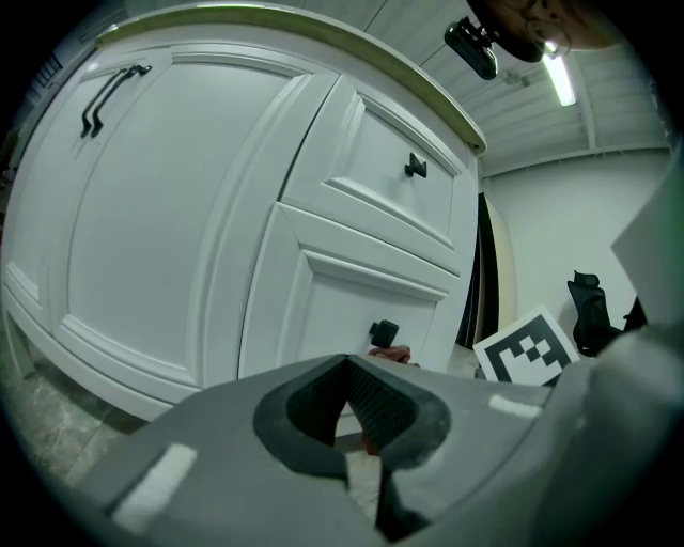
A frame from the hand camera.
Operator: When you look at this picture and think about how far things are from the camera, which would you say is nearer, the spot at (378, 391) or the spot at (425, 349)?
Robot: spot at (378, 391)
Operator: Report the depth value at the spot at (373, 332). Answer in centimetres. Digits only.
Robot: 17.8
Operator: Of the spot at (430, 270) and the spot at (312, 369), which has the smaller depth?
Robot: spot at (312, 369)
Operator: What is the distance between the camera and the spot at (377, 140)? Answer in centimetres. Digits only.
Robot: 17.2
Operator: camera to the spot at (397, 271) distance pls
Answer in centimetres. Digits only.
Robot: 18.2
